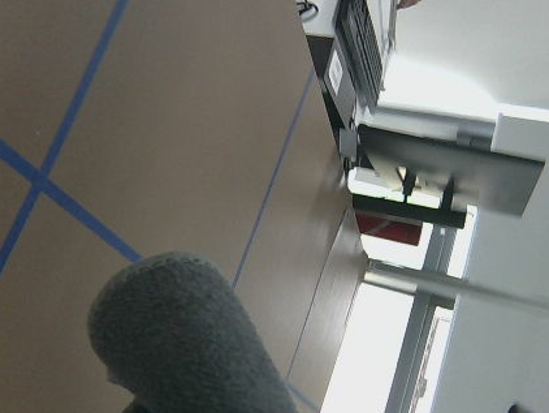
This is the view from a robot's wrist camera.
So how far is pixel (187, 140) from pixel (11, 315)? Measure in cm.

22.9 centimetres.

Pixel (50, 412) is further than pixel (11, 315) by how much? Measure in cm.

7.0 centimetres.

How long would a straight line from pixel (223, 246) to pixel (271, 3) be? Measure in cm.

27.1 centimetres.

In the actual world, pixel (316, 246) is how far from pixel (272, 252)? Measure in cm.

20.2 centimetres.

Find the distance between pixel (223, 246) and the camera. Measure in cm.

70.0 centimetres.

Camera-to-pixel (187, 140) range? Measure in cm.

56.8 centimetres.

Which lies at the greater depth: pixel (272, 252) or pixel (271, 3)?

Pixel (272, 252).

